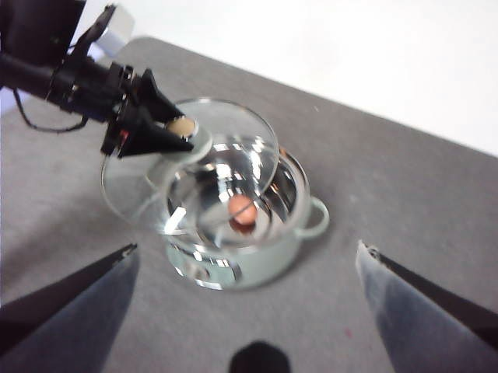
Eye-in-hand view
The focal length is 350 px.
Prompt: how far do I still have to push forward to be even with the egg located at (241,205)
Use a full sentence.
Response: Looking down the gripper's axis, the fingertips are behind the egg located at (241,205) by 41.1 cm.

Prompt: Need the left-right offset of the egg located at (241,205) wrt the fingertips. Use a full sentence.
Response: The side offset from the fingertips to the egg located at (241,205) works out to 2.1 cm left.

